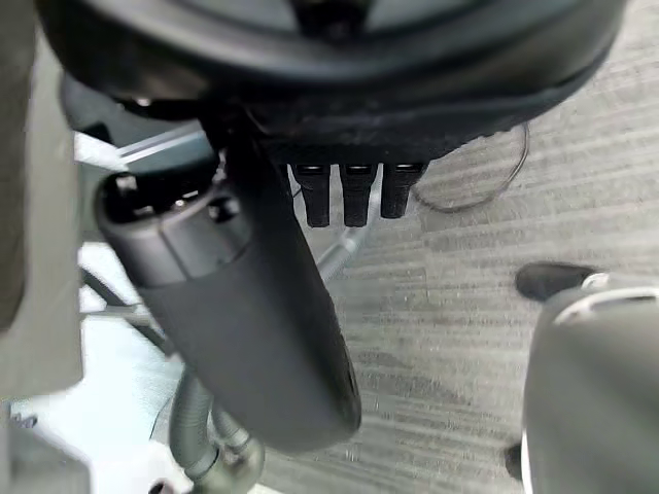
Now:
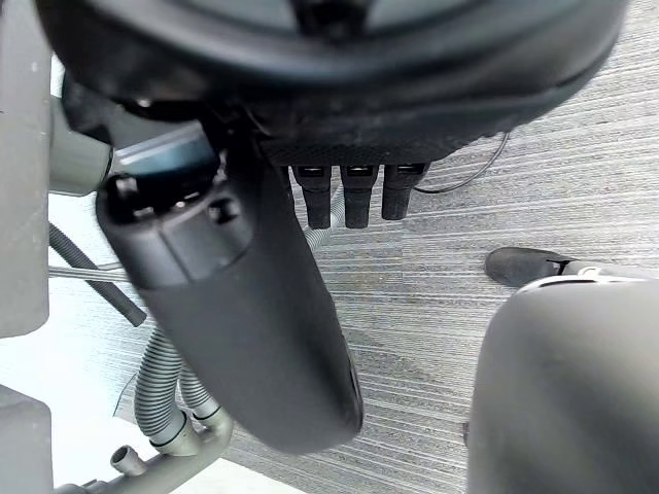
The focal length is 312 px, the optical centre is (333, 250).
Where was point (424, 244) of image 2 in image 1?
[449, 262]
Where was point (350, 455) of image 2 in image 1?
[386, 482]
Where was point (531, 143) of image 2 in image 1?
[553, 157]
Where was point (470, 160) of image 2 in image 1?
[489, 176]
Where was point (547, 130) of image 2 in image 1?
[569, 141]
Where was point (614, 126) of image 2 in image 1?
[640, 133]
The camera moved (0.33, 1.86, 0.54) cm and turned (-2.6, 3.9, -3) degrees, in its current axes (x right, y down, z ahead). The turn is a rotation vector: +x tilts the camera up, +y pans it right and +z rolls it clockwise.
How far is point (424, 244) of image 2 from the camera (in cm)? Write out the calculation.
Same point in image 1: (449, 262)
Lens distortion: small
With the camera's turn undone = (449, 262) rotated by (2.6, -3.9, 3) degrees = (425, 253)
Disparity in y = 253 - 244 = 9 px, too small to triangulate
Estimated depth ≈ 62.2 cm
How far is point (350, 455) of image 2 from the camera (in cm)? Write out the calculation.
Same point in image 1: (386, 482)
Lens distortion: small
With the camera's turn undone = (386, 482) rotated by (2.6, -3.9, 3) degrees = (352, 461)
Disparity in y = 461 - 455 = 6 px, too small to triangulate
Estimated depth ≈ 69.0 cm
